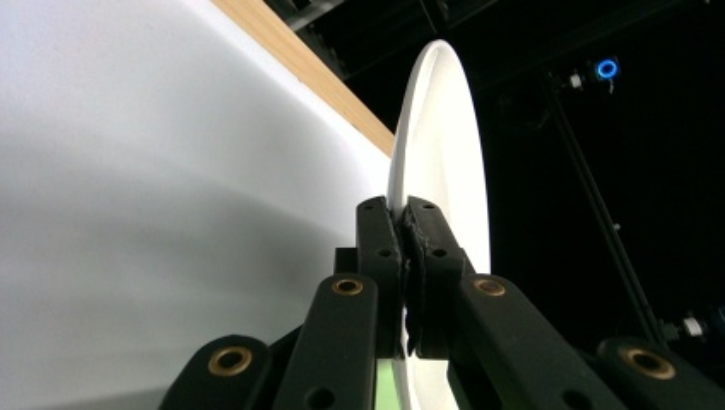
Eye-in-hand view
Work out how far the plate near (445, 154) is from the camera's viewpoint.
236 mm
Distance of the spot at (156, 62) from the lens?
192 mm
Need depth of the spot at (284, 269) from the camera.
235 mm
Which of the spot at (158, 381) and the spot at (618, 262) is at the greater distance from the camera?
the spot at (618, 262)
Along the viewing direction, how far away is the spot at (312, 238)?
272 mm
Depth estimate for the spot at (111, 212), please.
149 mm
